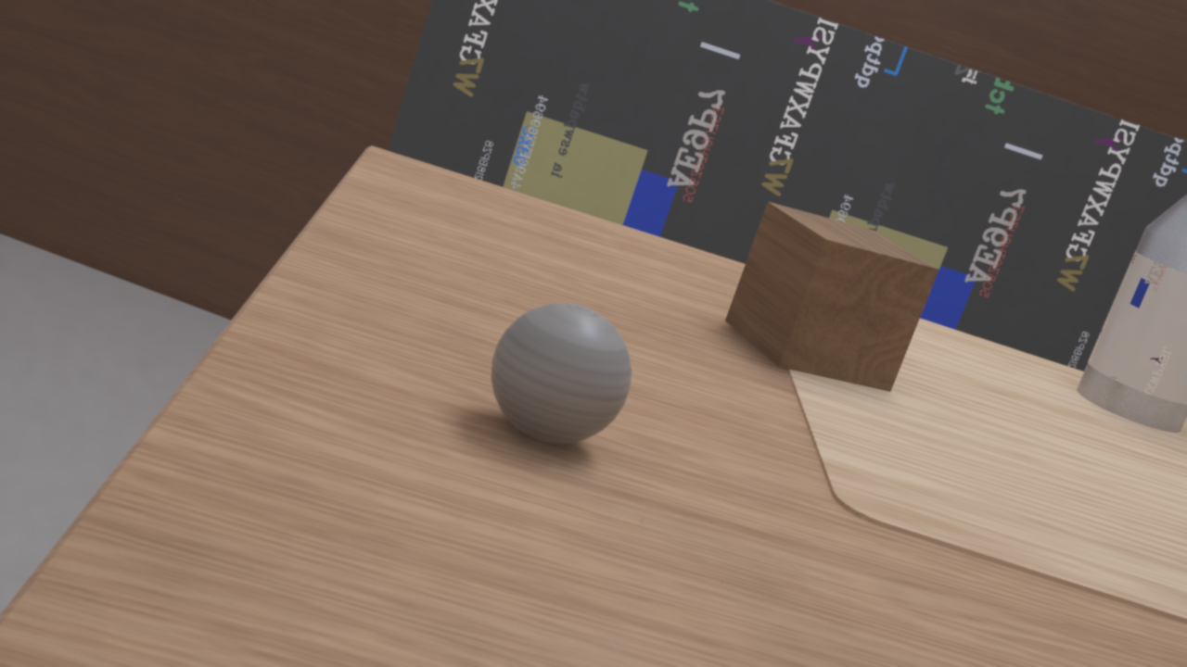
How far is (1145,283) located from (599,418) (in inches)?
15.79

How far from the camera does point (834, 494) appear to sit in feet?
1.548

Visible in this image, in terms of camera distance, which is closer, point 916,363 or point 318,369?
point 318,369

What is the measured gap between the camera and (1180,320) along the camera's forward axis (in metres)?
0.715

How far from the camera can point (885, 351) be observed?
617mm

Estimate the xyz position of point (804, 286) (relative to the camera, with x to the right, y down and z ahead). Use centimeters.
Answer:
(8.2, -1.8, 59.7)

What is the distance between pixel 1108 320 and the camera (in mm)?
744

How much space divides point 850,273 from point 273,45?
2.781 meters

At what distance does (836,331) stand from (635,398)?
0.133 metres

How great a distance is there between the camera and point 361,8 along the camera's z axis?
3158mm

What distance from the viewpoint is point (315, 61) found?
3.197m

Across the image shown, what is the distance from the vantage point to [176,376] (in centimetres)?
292.8

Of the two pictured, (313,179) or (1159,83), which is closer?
(1159,83)

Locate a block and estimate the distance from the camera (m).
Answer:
(830, 297), 0.600 m

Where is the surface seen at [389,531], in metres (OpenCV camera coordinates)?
(-0.046, 0.045, 0.344)

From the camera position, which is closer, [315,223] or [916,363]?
[315,223]

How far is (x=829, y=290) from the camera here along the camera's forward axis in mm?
598

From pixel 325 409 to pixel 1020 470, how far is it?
0.942 feet
